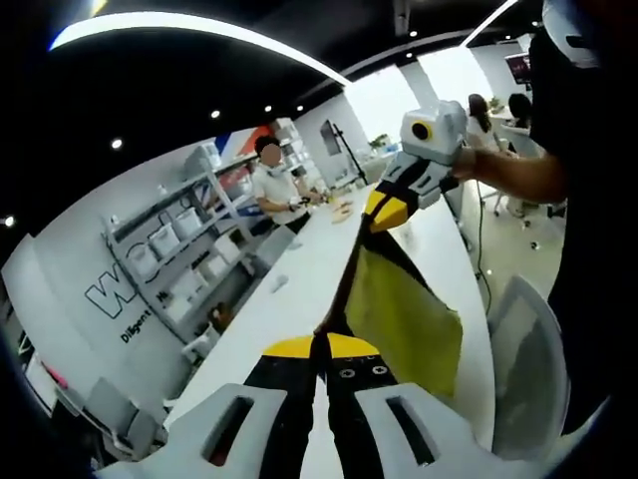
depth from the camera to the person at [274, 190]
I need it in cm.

178.5 cm

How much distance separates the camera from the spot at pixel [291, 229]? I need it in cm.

197.2 cm

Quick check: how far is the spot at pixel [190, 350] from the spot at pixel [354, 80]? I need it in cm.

614.3 cm

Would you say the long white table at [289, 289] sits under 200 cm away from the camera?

yes

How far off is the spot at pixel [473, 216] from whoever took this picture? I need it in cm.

197.1 cm

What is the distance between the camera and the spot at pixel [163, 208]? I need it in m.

2.187 m

